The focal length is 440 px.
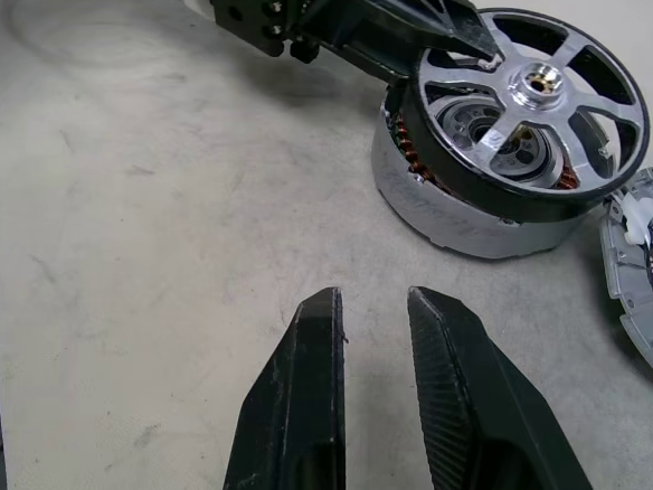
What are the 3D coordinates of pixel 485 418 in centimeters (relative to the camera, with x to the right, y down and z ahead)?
(1.8, 2.0, 5.1)

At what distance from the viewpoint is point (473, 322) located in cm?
6.6

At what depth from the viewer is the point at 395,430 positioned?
6.5cm

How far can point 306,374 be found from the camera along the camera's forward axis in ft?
0.19

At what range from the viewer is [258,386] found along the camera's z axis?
0.06 metres

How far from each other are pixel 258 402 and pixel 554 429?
3.6 centimetres

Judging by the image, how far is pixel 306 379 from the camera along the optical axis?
2.20 inches

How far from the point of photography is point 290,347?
0.208 feet

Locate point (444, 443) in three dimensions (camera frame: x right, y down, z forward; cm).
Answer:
(1.6, 2.6, 5.8)

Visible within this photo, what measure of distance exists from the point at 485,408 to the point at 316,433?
0.066 feet

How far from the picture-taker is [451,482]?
5.5cm

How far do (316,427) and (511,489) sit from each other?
22 millimetres

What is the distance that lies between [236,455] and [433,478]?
0.03m

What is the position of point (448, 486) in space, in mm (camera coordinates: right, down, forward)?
(15, 30, 55)

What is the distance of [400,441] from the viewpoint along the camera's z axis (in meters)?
0.06

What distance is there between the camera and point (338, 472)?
0.05 m
